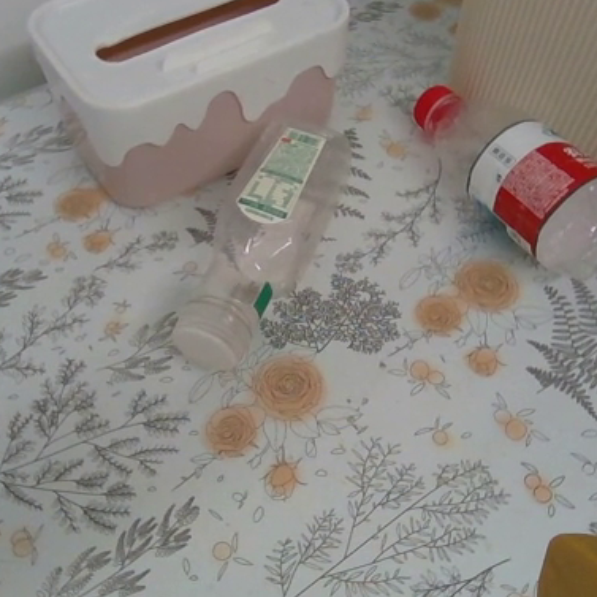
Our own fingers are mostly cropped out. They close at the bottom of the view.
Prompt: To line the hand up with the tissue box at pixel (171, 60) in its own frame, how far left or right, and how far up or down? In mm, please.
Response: 54 millimeters to the left; 62 millimeters up

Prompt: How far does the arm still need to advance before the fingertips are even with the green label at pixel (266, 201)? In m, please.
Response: 0.282 meters

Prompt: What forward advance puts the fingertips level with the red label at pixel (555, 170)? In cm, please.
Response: 29.2 centimeters

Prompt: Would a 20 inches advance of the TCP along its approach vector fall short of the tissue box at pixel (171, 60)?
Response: no

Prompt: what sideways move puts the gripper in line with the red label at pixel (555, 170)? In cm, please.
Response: 16.8 centimeters to the right

